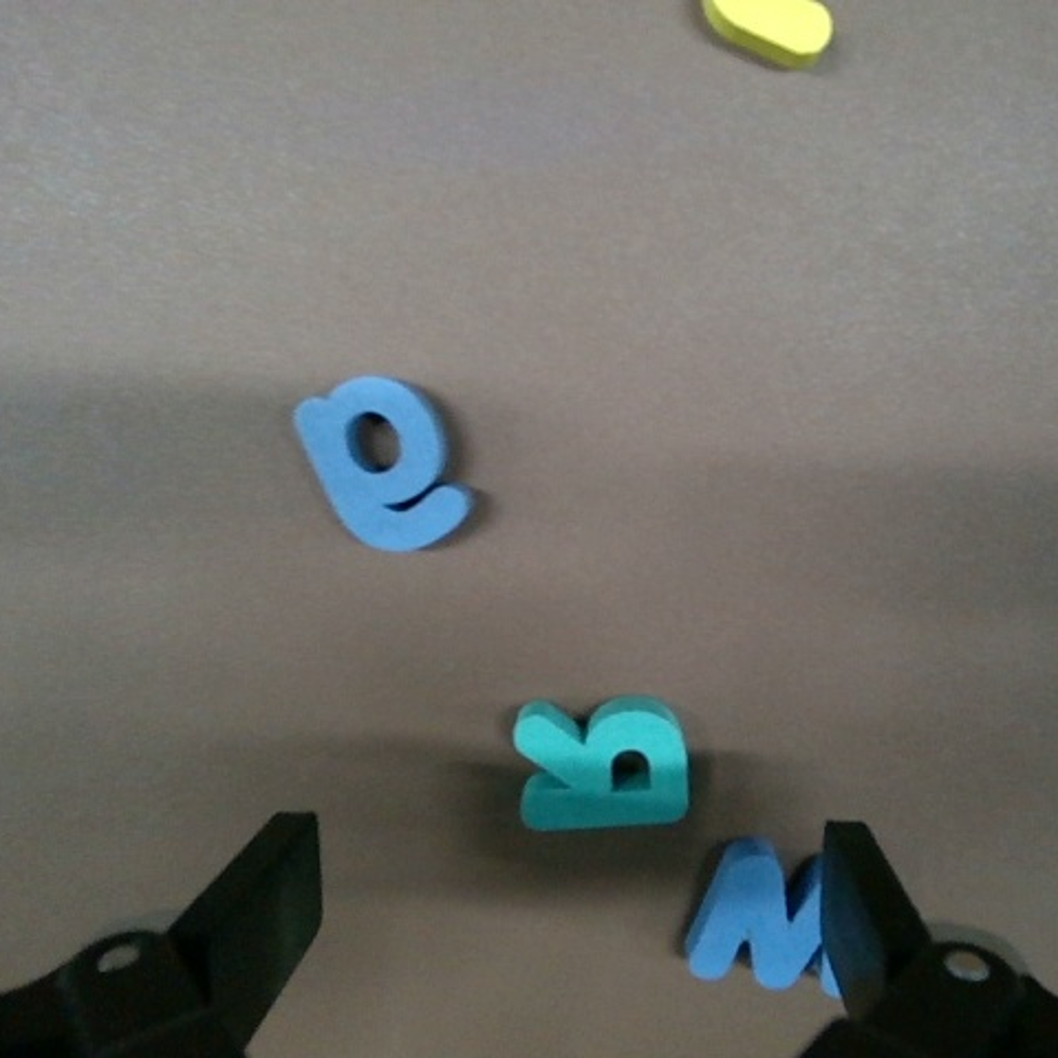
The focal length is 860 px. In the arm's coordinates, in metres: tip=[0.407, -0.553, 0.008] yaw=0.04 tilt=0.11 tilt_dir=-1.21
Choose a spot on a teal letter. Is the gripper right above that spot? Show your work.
Teal letter: at (602, 761)
Spot straight below the gripper: (574, 824)
Gap right in the picture: about 0.007 m
Gap up in the picture: about 0.018 m
Picture right, in the arm's axes = (cos(yaw), sin(yaw)) = (cos(0.04), sin(0.04)) = (0.999, 0.040)
Picture up, in the arm's axes = (-sin(yaw), cos(yaw)) = (-0.040, 0.999)
Move = gap right * picture right + gap up * picture up = 0.007 * (0.999, 0.040) + 0.018 * (-0.040, 0.999) = (0.006, 0.018) m
New position = tip + move = (0.407, -0.553) + (0.006, 0.018) = (0.413, -0.535) m
Distance to move = sqrt(0.006^2 + 0.018^2) = 0.019 m
Lined up (within 0.02 m)? 0.019 < 0.02, so yes
